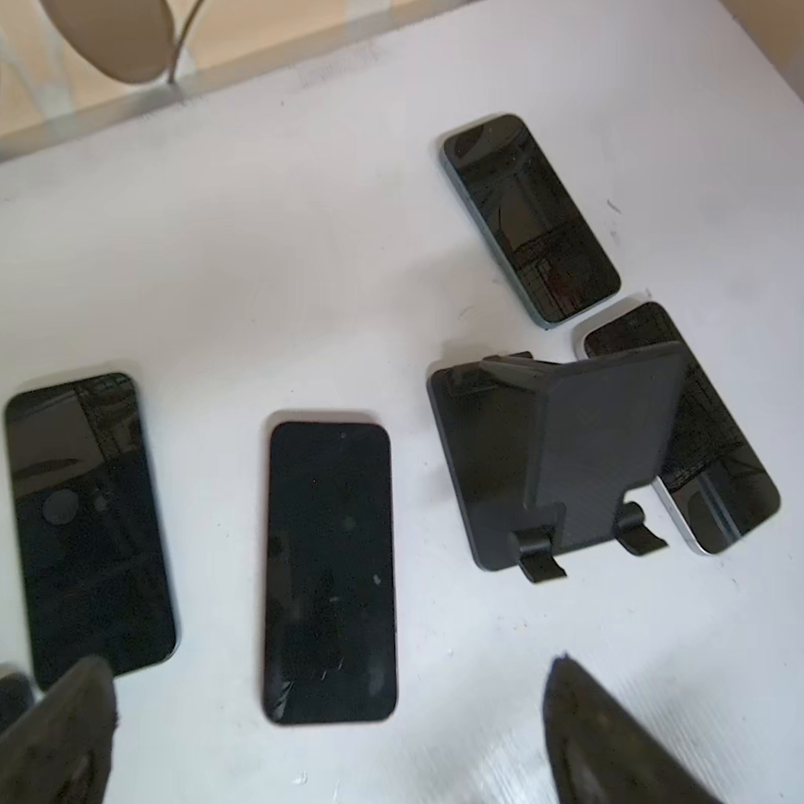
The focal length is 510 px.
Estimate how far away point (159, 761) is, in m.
0.248
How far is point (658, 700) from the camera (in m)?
0.284
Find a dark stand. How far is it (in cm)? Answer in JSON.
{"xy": [553, 435], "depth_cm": 21.1}
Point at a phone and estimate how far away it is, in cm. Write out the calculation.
Pixel: (330, 673)
Edges: (266, 572), (393, 572)
Size in pixels = 393 − 266 = 127 px
True size ≈ 7.0 cm
Depth = focal length × true size ÷ size in pixels = 510 × 7.0 ÷ 127 = 28.1 cm
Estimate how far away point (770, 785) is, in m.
0.279
